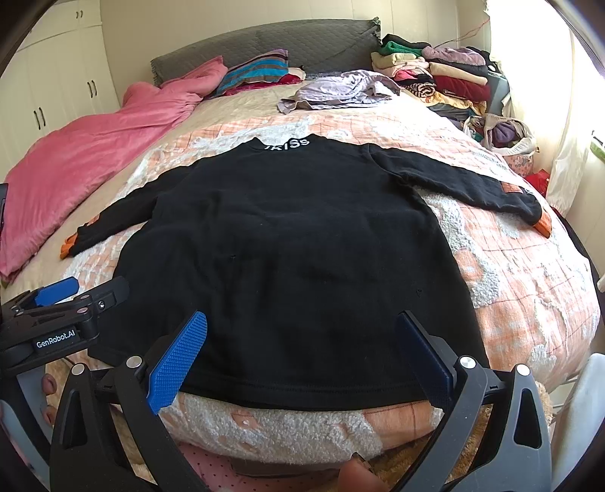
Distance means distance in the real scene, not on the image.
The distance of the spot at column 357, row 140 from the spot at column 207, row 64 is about 190.3 centimetres.
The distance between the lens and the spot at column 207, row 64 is 142.9 centimetres.
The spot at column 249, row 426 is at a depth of 15.2 centimetres.
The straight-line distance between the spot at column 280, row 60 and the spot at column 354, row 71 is 88.7 centimetres.
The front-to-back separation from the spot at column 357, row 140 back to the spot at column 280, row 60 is 86.8 centimetres.
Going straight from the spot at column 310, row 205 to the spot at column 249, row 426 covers 26.1 centimetres.
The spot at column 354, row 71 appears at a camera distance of 84.2 centimetres.
